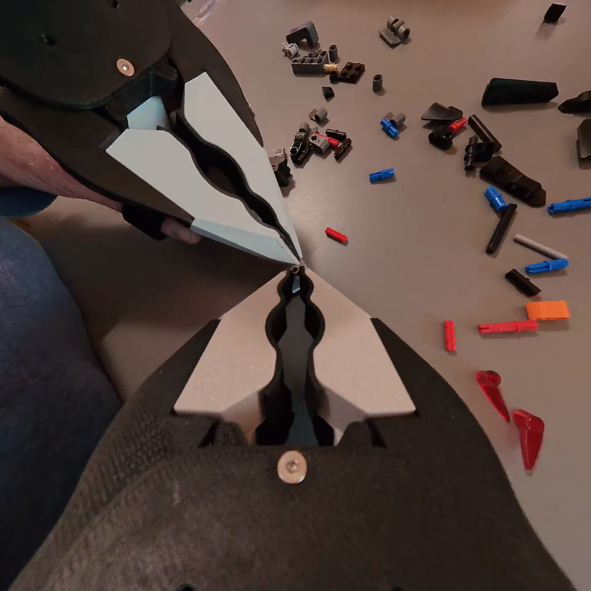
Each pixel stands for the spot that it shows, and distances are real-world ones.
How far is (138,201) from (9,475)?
0.146m

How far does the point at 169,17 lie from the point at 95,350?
21.5 cm

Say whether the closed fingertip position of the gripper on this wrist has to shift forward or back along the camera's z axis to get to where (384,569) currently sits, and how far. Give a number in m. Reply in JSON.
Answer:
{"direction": "back", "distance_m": 0.115}

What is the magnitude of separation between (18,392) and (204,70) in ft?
0.637

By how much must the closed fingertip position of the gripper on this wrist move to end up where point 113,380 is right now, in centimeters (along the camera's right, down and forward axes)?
(-13.5, 7.8, 3.1)

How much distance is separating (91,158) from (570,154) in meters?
0.243

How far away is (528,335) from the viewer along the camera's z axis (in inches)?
4.85

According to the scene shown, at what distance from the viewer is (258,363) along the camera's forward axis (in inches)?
3.01

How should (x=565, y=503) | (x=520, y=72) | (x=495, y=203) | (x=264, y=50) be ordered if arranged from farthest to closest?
(x=264, y=50), (x=520, y=72), (x=495, y=203), (x=565, y=503)

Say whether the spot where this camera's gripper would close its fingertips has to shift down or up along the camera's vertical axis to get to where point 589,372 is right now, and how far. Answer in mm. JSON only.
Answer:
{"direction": "down", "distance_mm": 50}

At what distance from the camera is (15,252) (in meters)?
0.192

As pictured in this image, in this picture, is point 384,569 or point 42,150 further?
point 42,150

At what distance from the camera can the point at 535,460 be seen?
10.6 cm

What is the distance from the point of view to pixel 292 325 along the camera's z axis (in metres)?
0.158

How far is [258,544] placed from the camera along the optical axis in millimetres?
40

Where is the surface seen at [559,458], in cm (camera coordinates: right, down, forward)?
(11.4, 7.1, 10.7)

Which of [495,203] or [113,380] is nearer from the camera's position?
[495,203]

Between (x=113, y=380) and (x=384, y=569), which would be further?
(x=113, y=380)

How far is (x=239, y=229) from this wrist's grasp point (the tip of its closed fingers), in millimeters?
43

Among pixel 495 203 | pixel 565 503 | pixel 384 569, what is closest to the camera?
pixel 384 569

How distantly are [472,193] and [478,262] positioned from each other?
0.045 m

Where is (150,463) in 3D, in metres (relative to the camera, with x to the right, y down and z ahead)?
(-0.031, 0.036, 0.053)

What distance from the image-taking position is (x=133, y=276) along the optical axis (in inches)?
8.18

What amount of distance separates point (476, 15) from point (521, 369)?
259 mm

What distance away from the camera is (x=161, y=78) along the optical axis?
0.110 meters

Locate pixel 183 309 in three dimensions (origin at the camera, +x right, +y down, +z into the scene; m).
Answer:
(-0.083, 0.010, 0.185)

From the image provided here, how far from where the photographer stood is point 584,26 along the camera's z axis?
0.162 m
